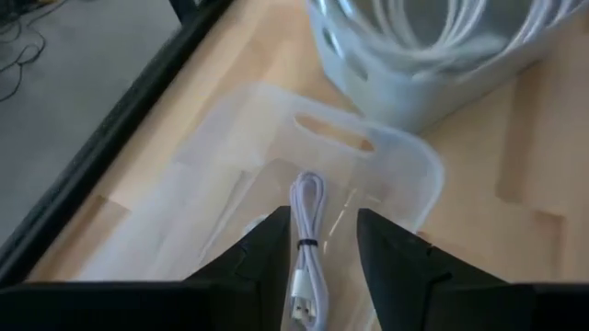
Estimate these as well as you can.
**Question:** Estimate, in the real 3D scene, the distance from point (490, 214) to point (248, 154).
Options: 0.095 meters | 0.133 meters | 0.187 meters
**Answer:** 0.187 meters

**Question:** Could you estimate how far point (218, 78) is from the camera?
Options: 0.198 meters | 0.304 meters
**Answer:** 0.304 meters

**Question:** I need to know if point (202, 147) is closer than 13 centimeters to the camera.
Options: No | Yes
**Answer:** No

